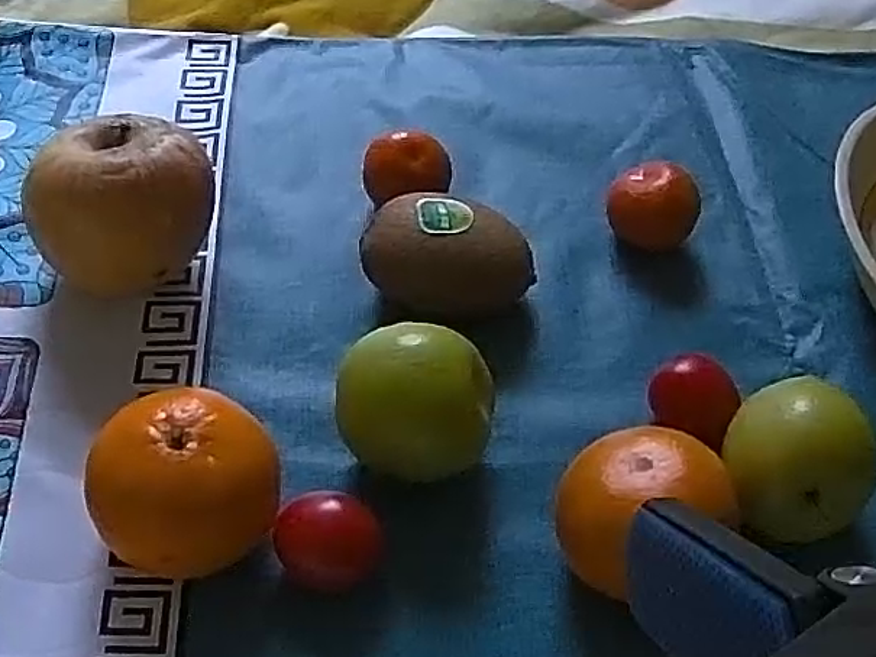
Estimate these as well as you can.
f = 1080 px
(1) With a horizontal ruler's zero at the left edge of the photo, which has the larger reading, the cherry tomato @ (x=327, y=540) or the brown apple?
Solution: the cherry tomato
(2) Measuring sideways from the brown apple, which edge of the frame, right or left, could a ruler reach only in the longest distance?
Solution: right
(3) If a label said the cherry tomato @ (x=327, y=540) is shorter than the brown apple, would the label be inaccurate?
Solution: no
(4) In top-left-origin pixel coordinates, is the y of the kiwi minus the y of the cherry tomato @ (x=327, y=540) negative or positive?
Solution: negative
(5) A scanner reads this picture one horizontal line at a time, beginning with the top line. Which of the kiwi or the cherry tomato @ (x=327, y=540) does it reach first?
Solution: the kiwi
